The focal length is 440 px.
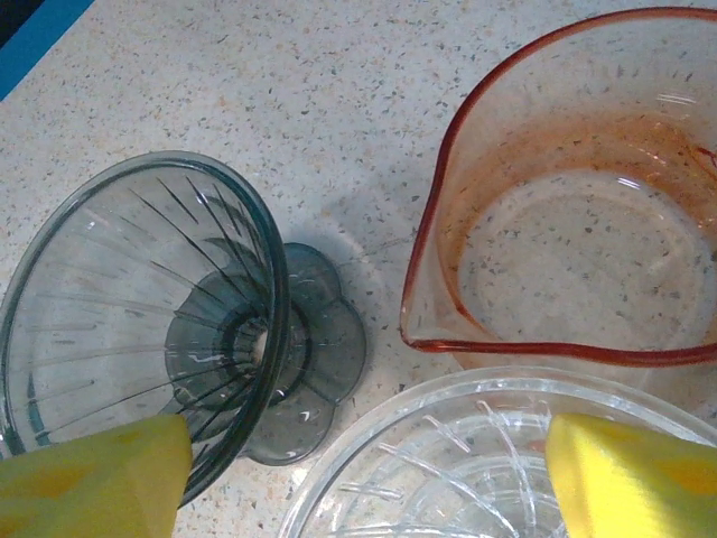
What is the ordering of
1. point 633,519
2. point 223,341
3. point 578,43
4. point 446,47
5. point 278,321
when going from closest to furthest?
1. point 633,519
2. point 578,43
3. point 278,321
4. point 223,341
5. point 446,47

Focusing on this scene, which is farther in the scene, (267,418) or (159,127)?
(159,127)

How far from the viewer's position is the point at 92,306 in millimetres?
166

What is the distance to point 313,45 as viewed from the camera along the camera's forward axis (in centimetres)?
23.6

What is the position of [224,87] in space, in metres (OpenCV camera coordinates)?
(-0.078, -0.106, 0.250)

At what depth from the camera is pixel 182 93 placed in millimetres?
261

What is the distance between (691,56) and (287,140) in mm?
169

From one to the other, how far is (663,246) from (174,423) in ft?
0.54

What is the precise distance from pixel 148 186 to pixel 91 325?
0.06m

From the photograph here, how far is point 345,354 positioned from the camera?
181mm

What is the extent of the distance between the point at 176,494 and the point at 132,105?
0.858 ft

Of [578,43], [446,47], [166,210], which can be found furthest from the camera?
[446,47]

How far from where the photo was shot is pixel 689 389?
141 millimetres

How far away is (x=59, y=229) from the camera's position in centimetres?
15.4

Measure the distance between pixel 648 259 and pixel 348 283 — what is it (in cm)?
11.5

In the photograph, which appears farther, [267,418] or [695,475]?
[267,418]

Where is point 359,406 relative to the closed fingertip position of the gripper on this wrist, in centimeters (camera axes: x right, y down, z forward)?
(-0.2, 1.9, 8.5)

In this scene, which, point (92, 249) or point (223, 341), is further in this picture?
point (223, 341)

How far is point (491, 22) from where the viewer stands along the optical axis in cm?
20.2

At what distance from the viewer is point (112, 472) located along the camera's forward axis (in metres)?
0.07

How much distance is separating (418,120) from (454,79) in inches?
0.99

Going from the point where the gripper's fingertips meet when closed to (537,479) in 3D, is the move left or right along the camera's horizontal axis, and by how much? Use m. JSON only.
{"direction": "right", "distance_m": 0.055}

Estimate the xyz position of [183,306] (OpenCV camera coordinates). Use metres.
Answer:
(-0.074, 0.014, 0.183)

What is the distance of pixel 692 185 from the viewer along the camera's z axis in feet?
0.49

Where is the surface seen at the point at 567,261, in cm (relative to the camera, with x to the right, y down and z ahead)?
(7.8, -0.4, 16.5)

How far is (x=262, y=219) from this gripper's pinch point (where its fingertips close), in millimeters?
64

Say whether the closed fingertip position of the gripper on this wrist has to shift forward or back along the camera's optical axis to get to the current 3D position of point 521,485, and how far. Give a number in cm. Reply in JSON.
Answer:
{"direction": "forward", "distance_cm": 4.8}
